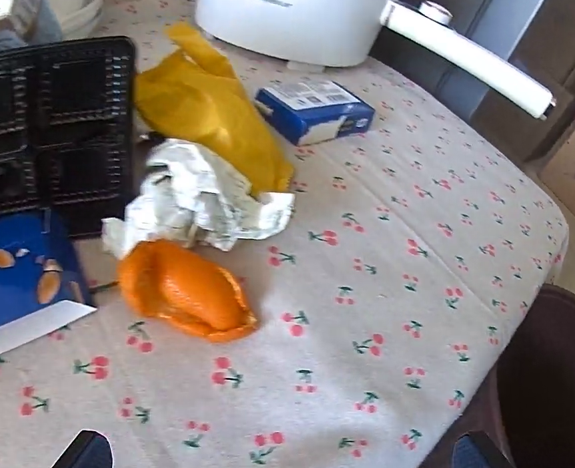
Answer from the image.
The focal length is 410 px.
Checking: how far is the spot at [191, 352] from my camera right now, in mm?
The camera is 189 mm from the spot at [191, 352].
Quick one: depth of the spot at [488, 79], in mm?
That's 392 mm.
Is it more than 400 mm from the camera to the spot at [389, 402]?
No.
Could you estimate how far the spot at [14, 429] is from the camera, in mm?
Approximately 139 mm.
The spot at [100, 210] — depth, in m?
I'd estimate 0.210 m.
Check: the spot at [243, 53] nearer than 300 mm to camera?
No.
